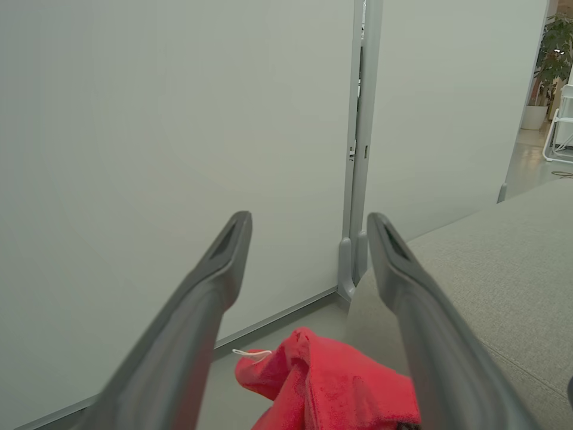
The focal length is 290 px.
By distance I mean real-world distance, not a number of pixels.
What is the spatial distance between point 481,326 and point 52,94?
67.5 centimetres

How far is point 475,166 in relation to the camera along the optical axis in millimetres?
1105

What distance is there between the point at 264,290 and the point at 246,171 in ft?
1.031

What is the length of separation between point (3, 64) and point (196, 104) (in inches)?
9.91

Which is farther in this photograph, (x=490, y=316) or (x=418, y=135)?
(x=418, y=135)

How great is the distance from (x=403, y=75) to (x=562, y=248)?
540 mm

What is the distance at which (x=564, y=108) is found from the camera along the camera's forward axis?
2790 mm

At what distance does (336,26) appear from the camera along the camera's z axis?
600 millimetres

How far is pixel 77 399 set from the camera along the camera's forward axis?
577 mm

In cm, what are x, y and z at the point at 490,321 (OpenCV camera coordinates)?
(28.5, 14.8, 39.1)

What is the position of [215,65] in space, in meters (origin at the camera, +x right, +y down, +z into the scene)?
(-0.121, -0.259, 0.500)

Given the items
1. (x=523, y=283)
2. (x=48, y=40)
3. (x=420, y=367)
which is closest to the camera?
(x=420, y=367)

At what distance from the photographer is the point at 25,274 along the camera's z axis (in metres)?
0.462

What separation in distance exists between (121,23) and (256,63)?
22.3 centimetres

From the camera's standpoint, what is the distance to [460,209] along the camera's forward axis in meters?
1.157

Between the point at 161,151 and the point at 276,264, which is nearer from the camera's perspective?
the point at 161,151

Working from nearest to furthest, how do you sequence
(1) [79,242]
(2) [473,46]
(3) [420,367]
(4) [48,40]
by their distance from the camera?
(3) [420,367] < (4) [48,40] < (1) [79,242] < (2) [473,46]

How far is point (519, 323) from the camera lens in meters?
0.376

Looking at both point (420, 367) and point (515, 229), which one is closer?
point (420, 367)

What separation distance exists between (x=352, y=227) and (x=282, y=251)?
242 mm

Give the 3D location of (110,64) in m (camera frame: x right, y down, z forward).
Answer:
(-0.256, -0.219, 0.422)

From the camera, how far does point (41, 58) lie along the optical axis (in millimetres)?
379

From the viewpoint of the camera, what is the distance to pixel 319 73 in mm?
620
